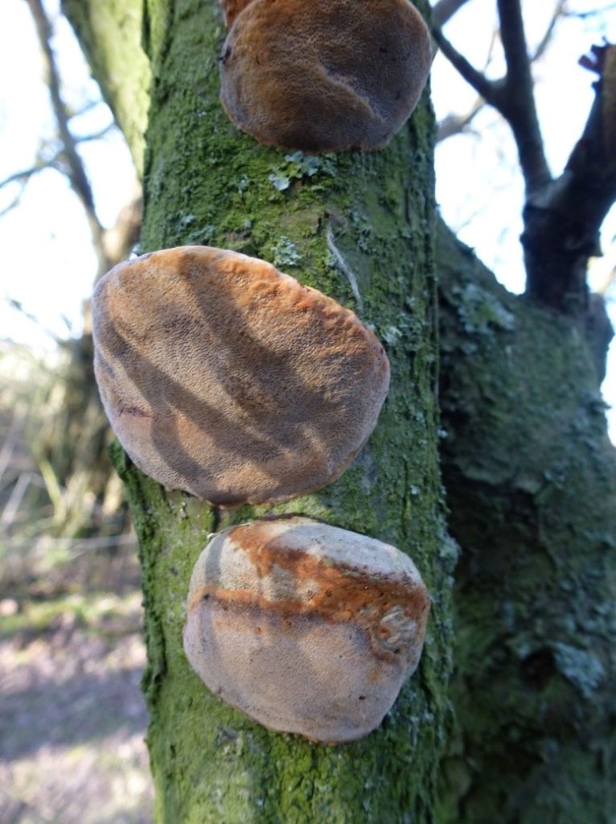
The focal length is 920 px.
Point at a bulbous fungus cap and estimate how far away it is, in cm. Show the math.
Pixel: (233, 375)
Edges: (92, 308), (367, 437)
Size in the image = sqrt((367 - 92)^2 + (437 - 308)^2) = 304 px
Real size: about 7.5 cm
Depth = focal length * real size / size in the image = 920 * 7.5 / 304 = 22.7 cm
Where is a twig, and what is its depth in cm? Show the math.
Pixel: (344, 268)
Edges: (326, 229), (363, 310)
Size in the image = sqrt((363 - 326)^2 + (310 - 229)^2) = 89 px
Real size: about 2.6 cm
Depth = focal length * real size / size in the image = 920 * 2.6 / 89 = 26.9 cm
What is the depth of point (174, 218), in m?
0.276
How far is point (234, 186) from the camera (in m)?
0.271
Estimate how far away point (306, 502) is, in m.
0.246
